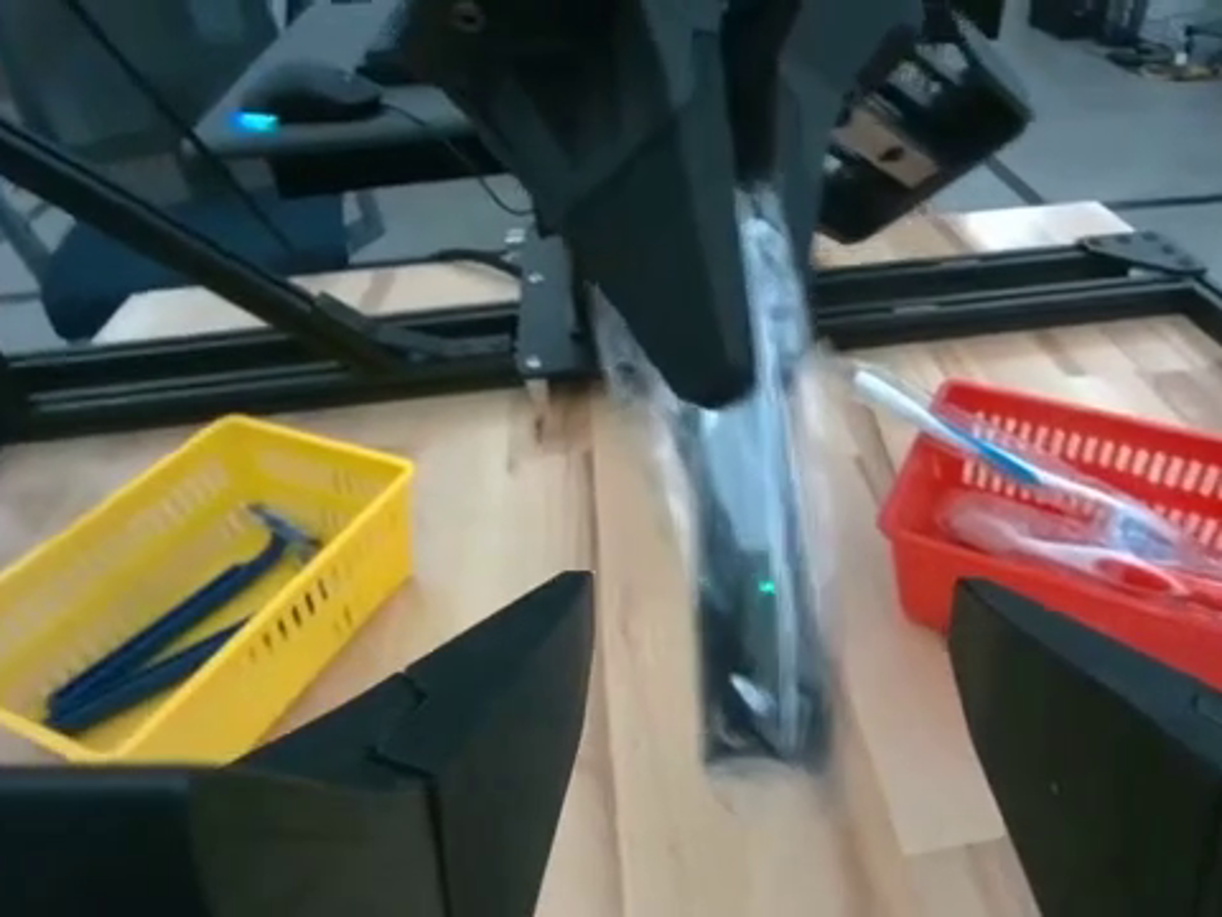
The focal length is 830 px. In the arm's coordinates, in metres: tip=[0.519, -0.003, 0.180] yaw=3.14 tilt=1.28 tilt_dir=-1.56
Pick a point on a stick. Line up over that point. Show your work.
Stick: pixel (757, 587)
Going straight down, the gripper lands at: (790, 603)
Error right in the image ~ -0.005 m
Error up in the image ~ -0.004 m
Image right, in the arm's axes = (cos(yaw), sin(yaw)) = (cos(3.14), sin(3.14)) = (-1.000, 0.002)
Image up, in the arm's axes = (-sin(yaw), cos(yaw)) = (-0.002, -1.000)
Move = error right * image right + error up * image up = -0.005 * (-1.000, 0.002) + (-0.004) * (-0.002, -1.000) = (0.005, 0.004) m
New position = tip + move = (0.519, -0.003) + (0.005, 0.004) = (0.524, 0.001) m
Length of the move = sqrt(0.005**2 + 0.004**2) = 0.006 m
Lined up already (within 0.02 m)? 0.006 < 0.02, so yes
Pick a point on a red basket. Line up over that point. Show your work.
Red basket: pixel (1101, 495)
Going straight down, the gripper lands at: (790, 603)
Error right in the image ~ 0.147 m
Error up in the image ~ 0.191 m
Image right, in the arm's axes = (cos(yaw), sin(yaw)) = (cos(3.14), sin(3.14)) = (-1.000, 0.002)
Image up, in the arm's axes = (-sin(yaw), cos(yaw)) = (-0.002, -1.000)
Move = error right * image right + error up * image up = 0.147 * (-1.000, 0.002) + 0.191 * (-0.002, -1.000) = (-0.147, -0.191) m
New position = tip + move = (0.519, -0.003) + (-0.147, -0.191) = (0.372, -0.194) m
Length of the move = sqrt((-0.147)**2 + (-0.191)**2) = 0.241 m
Lined up already (within 0.02 m)? 0.241 >= 0.02, so no
